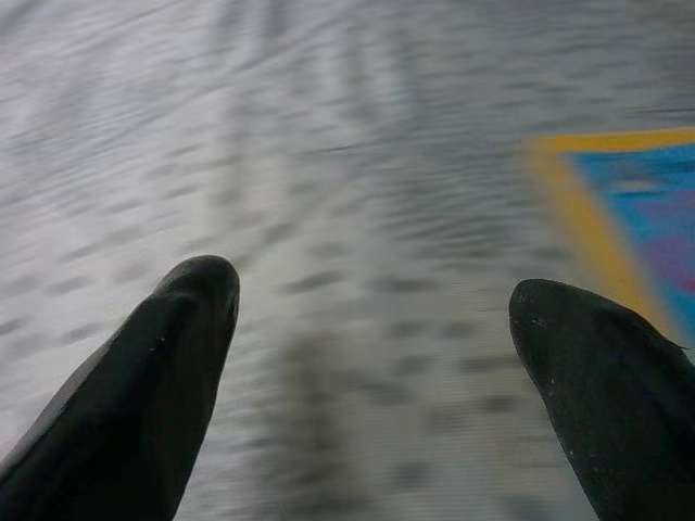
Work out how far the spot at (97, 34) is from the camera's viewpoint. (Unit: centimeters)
Looks like 24.9 cm.
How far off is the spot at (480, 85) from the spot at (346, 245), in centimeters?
It's about 10.7 cm.
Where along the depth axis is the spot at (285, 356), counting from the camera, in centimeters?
Approximately 12.1 cm.
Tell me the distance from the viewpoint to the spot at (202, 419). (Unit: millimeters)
It's 80 mm away.
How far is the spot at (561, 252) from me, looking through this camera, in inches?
5.4 in.
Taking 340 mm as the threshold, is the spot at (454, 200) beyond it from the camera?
No.
